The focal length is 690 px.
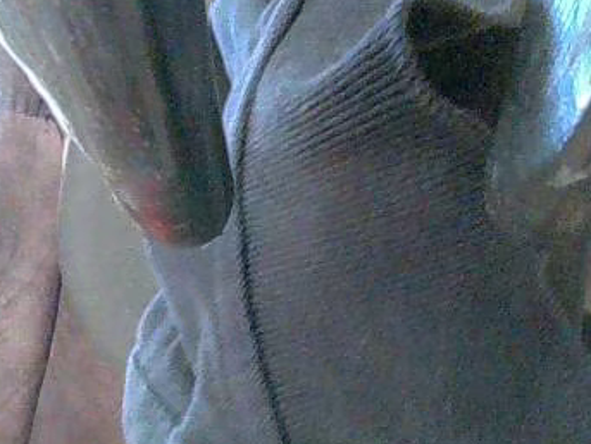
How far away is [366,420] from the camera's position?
0.113m

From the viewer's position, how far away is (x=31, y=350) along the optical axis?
882mm

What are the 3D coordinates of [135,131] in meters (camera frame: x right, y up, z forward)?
(-0.016, 0.009, 0.072)

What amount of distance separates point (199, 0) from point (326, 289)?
53 millimetres

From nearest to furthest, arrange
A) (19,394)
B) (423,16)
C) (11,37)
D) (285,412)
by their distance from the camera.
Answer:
(11,37)
(423,16)
(285,412)
(19,394)

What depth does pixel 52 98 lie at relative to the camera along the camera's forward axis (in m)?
0.068

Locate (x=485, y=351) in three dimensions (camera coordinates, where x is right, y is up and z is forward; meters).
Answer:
(0.029, -0.020, 0.101)

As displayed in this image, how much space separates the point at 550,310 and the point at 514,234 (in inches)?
0.59

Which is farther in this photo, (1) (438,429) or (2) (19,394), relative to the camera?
(2) (19,394)

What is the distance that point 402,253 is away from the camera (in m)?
0.101

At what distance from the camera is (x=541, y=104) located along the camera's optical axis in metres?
0.071

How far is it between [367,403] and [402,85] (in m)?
0.053

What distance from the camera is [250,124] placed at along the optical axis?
0.117m

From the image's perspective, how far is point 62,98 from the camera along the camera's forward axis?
0.223 ft

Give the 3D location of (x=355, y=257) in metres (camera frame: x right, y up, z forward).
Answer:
(0.009, -0.005, 0.104)

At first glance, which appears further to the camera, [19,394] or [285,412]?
[19,394]

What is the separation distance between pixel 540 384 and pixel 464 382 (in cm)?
1.2

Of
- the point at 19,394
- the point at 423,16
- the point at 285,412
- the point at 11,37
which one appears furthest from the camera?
the point at 19,394

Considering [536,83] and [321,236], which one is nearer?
[536,83]

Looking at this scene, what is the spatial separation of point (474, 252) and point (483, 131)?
0.018m

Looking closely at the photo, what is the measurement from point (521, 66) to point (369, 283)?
0.042m

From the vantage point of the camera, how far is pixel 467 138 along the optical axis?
0.088 m

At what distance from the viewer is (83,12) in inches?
2.40
